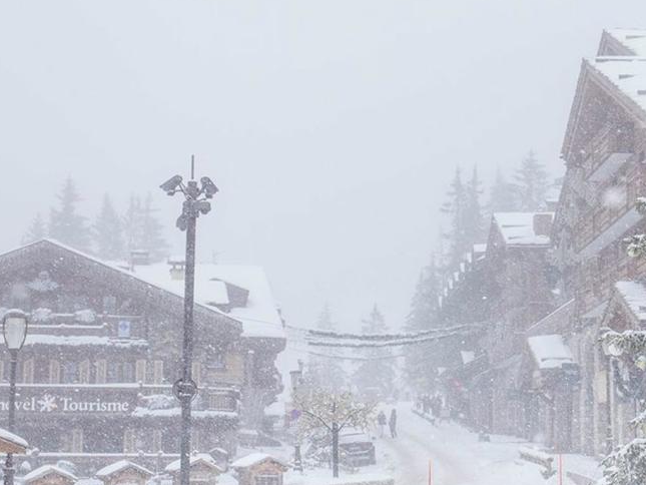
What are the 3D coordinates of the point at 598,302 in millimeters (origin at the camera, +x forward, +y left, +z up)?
(33618, -9078, -1970)

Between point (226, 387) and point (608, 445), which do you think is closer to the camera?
point (608, 445)

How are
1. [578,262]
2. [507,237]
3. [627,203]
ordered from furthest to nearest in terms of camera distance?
[507,237]
[578,262]
[627,203]

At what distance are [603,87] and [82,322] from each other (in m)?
21.8

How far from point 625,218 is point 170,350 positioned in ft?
61.3

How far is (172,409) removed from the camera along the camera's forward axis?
3986cm

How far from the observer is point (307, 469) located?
3657 cm

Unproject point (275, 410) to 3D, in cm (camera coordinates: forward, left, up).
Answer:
(5514, 244, -882)

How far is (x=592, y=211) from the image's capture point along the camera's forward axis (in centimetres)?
3490

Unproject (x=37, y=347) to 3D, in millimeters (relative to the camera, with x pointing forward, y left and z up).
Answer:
(40517, 10658, -3946)

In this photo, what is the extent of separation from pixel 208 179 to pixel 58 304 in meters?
21.7

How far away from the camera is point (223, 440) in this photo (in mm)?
40652

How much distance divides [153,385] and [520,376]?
1562cm

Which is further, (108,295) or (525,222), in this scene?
(525,222)

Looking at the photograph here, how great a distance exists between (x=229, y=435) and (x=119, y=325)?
596 cm

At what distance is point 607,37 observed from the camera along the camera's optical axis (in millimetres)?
36891

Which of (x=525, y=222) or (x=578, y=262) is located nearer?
(x=578, y=262)

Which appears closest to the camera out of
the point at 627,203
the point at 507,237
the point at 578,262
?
the point at 627,203

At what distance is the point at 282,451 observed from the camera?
45.7 m

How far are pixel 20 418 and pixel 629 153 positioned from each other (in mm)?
24111

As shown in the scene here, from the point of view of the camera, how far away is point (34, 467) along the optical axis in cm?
3689

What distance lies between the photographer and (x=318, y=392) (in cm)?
3898

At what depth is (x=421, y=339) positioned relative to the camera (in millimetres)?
44265
